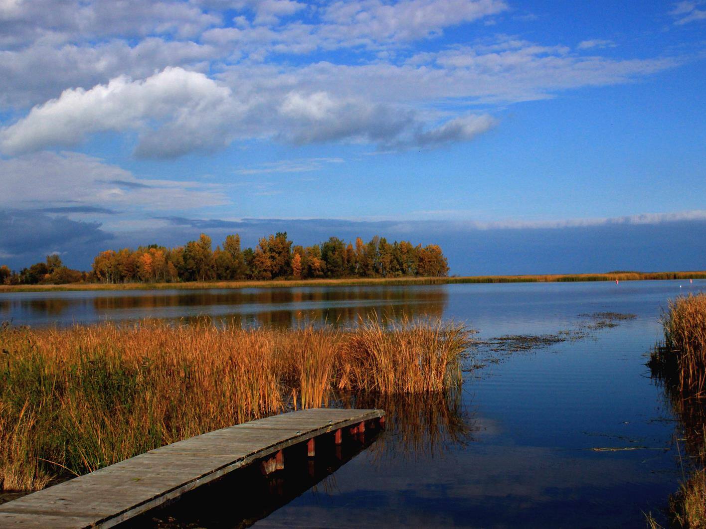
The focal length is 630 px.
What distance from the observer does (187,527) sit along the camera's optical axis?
249 inches

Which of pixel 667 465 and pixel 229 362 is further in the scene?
pixel 229 362

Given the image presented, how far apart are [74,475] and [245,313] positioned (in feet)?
94.2

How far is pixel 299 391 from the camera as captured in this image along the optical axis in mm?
13152

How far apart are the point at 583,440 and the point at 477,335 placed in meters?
13.9

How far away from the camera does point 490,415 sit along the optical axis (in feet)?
37.4

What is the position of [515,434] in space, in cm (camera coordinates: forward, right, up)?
(1006, 261, -273)

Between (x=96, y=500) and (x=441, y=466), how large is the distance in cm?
462

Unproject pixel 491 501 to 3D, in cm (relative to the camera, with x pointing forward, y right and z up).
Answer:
(720, 159, -272)

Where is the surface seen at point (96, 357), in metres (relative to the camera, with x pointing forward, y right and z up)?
(10.60, -4.34, -1.58)

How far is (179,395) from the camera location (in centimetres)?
950

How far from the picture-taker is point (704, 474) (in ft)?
22.6

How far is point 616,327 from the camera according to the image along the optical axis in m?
25.3

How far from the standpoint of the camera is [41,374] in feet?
32.3

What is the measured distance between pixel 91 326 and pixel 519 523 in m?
11.9

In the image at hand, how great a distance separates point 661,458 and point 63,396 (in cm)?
874

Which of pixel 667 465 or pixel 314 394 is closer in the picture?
pixel 667 465

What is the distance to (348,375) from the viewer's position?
45.1 feet

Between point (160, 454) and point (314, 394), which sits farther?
point (314, 394)

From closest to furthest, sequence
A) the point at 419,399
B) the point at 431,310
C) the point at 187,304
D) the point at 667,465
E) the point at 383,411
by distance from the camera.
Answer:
the point at 667,465 → the point at 383,411 → the point at 419,399 → the point at 431,310 → the point at 187,304

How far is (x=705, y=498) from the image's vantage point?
250 inches

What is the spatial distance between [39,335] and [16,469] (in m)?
7.59

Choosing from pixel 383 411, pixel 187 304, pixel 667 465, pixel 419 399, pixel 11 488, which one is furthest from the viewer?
pixel 187 304
